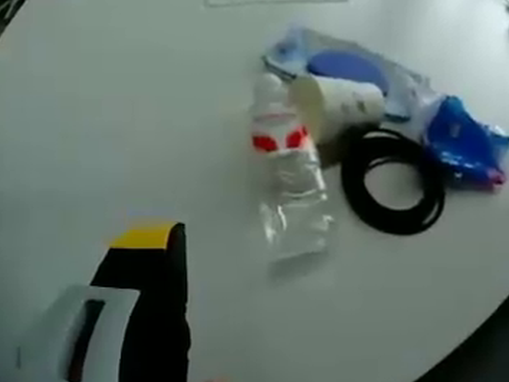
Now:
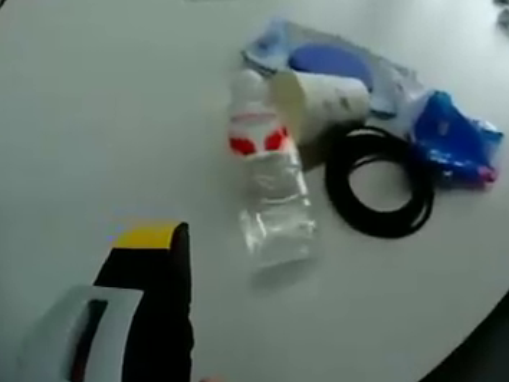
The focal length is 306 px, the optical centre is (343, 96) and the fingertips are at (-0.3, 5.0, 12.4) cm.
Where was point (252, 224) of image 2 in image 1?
[272, 217]
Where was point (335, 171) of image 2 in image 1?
[351, 171]
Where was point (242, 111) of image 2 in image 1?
[264, 111]
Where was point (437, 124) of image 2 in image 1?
[449, 126]
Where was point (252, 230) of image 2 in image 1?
[272, 222]
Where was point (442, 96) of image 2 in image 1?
[453, 101]
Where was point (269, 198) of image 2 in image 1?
[290, 192]
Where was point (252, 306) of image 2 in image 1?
[269, 295]
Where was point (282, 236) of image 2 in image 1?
[301, 228]
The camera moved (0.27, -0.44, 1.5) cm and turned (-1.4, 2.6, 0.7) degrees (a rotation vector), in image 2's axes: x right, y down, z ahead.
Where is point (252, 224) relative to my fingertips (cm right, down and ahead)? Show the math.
Same point in image 1: (272, 217)
Lens distortion: too large to triangulate
Estimated depth ≈ 18.3 cm
Right of the camera ≈ -6.0 cm
Down from the camera ≈ 8.5 cm
From the fingertips = (right, down, depth) - fingertips = (-6.0, 8.5, 18.3) - (-0.3, 5.0, 12.4) = (-5.7, 3.5, 5.9) cm
Between the fingers? no
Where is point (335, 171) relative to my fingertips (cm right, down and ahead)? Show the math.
Same point in image 1: (351, 171)
Lens distortion: small
Without the rotation = (351, 171) rotated by (1.4, -2.6, -0.7) degrees = (338, 163)
Disparity in y = 163 - 171 = -8 px, too small to triangulate
Estimated depth ≈ 26.7 cm
Right of the camera ≈ -0.7 cm
Down from the camera ≈ 6.7 cm
From the fingertips = (right, down, depth) - fingertips = (-0.7, 6.7, 26.7) - (-0.3, 5.0, 12.4) = (-0.4, 1.7, 14.3) cm
Between the fingers? no
